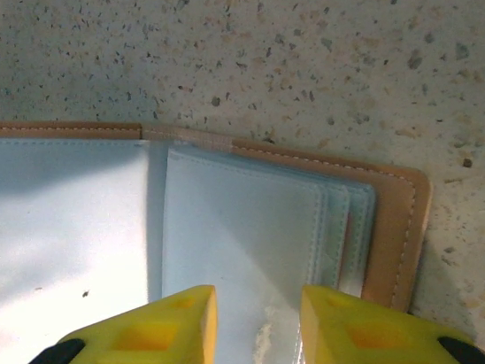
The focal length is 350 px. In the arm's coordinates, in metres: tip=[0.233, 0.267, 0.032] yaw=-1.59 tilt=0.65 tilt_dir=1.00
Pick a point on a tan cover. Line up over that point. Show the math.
Tan cover: pixel (398, 215)
Where the gripper would land: (279, 287)
Error right in the picture ≈ 0.031 m
Error up in the picture ≈ 0.024 m
Picture right, in the arm's axes = (cos(yaw), sin(yaw)) = (cos(-1.59), sin(-1.59)) = (-0.019, -1.000)
Picture up, in the arm's axes = (-sin(yaw), cos(yaw)) = (1.000, -0.019)
Move = error right · picture right + error up · picture up = 0.031 · (-0.019, -1.000) + 0.024 · (1.000, -0.019) = (0.023, -0.031) m
New position = tip + move = (0.233, 0.267) + (0.023, -0.031) = (0.256, 0.236) m
Distance to move = √(0.023² + (-0.031)²) = 0.039 m
Lined up to begin with (within 0.02 m)? 0.039 ≥ 0.02, so no
